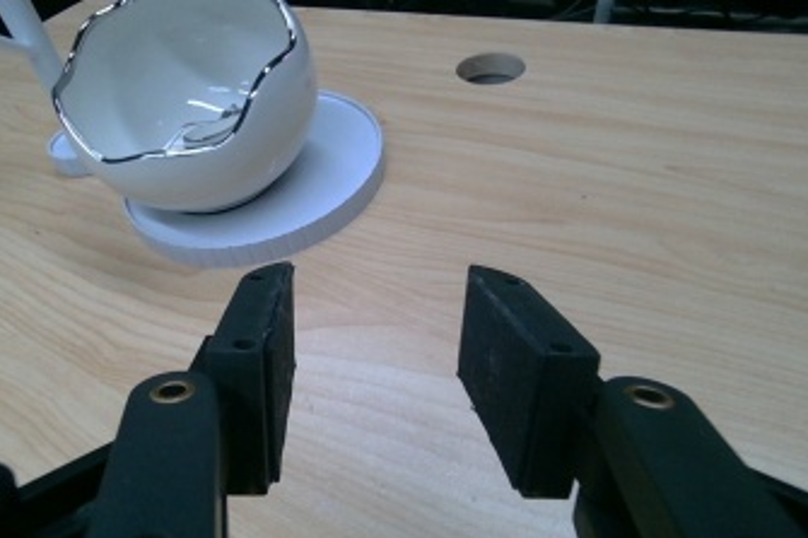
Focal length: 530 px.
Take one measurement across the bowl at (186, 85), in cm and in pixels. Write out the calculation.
Real size ~ 13.0 cm
Edges: (56, 106), (312, 106)
Size in the image = 312 - 56 = 256 px
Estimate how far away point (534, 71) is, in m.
0.378
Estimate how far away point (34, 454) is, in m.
0.231
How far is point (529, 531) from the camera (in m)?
0.179
